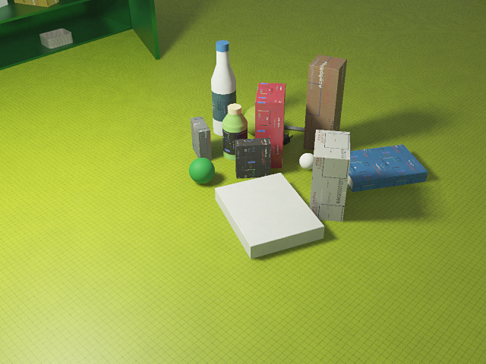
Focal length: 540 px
Tell me the distance between the camera and the box at pixel (323, 97). Reply in plain English. Answer: 119.8cm or so.
Pick the nearer of pixel (156, 297) and the bottle at pixel (222, 86). Reply in plain English. Answer: The closer one is pixel (156, 297).
Q: distance between the bottle at pixel (222, 86) and pixel (364, 131)? Reply in plain English. Answer: Roughly 38.0cm.
What depth does the camera see the ball at pixel (307, 161) at? Reply in plain English. Answer: 119.7cm.
Range to pixel (353, 175)? Reply in plain English. Answer: That's 115.6cm.
Need depth of pixel (335, 181) from the camera. Reply in plain English. Answer: The camera is 101.7cm from pixel (335, 181).
What margin of depth does pixel (364, 131) have over pixel (469, 355)? Reply in plain English. Answer: It's 55.0cm farther away.
